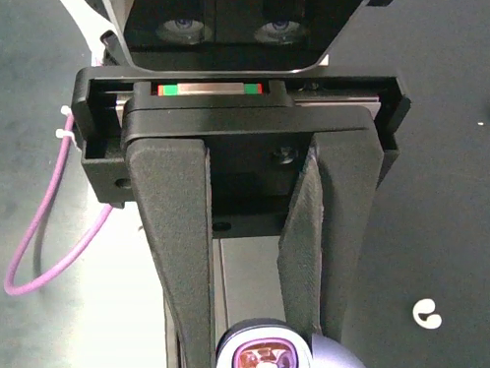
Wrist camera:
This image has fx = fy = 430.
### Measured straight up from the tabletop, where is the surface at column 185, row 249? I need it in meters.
0.308

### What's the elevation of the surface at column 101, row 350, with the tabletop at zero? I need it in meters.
0.000

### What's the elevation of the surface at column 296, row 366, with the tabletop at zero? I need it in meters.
0.300

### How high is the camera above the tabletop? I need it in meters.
0.424

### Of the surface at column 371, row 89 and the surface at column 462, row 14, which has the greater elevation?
surface at column 371, row 89

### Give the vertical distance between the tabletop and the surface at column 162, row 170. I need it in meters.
0.317

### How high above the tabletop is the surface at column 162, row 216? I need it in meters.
0.312

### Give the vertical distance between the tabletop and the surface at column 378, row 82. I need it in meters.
0.303

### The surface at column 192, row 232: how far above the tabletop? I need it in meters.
0.310

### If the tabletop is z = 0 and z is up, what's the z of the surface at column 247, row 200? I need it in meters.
0.275

